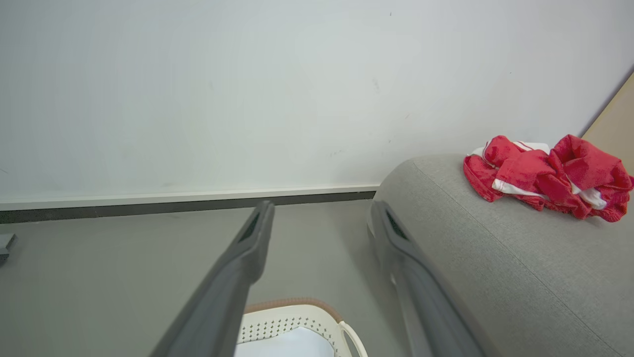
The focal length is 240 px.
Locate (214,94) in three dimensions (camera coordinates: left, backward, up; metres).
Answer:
(0.243, -0.562, 0.222)

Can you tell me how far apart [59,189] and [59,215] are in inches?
3.17

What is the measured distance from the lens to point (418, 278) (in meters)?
0.070

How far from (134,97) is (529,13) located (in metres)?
1.118

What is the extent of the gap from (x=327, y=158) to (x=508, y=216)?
19.74 inches

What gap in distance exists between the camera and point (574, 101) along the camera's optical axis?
3.484ft

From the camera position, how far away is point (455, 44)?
68.7cm

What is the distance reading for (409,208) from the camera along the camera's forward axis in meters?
0.539

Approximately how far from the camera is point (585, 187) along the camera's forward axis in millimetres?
387

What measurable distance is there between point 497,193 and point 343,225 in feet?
1.544

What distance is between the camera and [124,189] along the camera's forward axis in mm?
624

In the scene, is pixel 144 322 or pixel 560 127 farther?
pixel 560 127

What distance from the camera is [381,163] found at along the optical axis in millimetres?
887

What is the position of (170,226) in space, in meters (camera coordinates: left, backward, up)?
(0.413, -0.670, -0.107)

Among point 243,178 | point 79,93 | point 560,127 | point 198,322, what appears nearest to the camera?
point 198,322

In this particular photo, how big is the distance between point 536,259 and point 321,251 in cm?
49.0

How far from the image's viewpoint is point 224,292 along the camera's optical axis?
65mm

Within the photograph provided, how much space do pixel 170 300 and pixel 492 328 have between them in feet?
2.034

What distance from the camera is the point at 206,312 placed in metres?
0.058

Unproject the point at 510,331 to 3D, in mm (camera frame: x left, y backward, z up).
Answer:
(-295, -355, -218)

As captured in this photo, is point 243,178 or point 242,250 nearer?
point 242,250

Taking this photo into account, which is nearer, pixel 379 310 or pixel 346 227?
pixel 379 310

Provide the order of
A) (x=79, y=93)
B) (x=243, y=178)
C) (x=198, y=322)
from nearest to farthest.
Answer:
1. (x=198, y=322)
2. (x=79, y=93)
3. (x=243, y=178)
